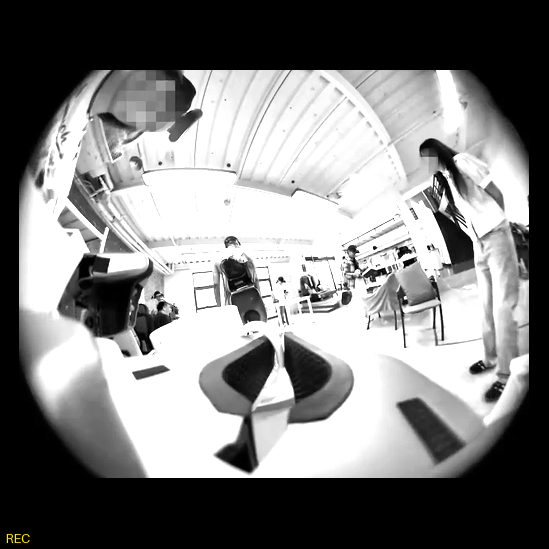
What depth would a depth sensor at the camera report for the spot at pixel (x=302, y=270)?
around 5.97 meters
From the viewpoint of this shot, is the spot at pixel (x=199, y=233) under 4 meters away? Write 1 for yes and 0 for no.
1
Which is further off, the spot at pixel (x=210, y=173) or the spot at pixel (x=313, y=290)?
the spot at pixel (x=313, y=290)
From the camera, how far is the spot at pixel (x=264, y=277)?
around 4.97 meters
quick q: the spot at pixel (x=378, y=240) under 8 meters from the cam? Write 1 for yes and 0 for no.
1
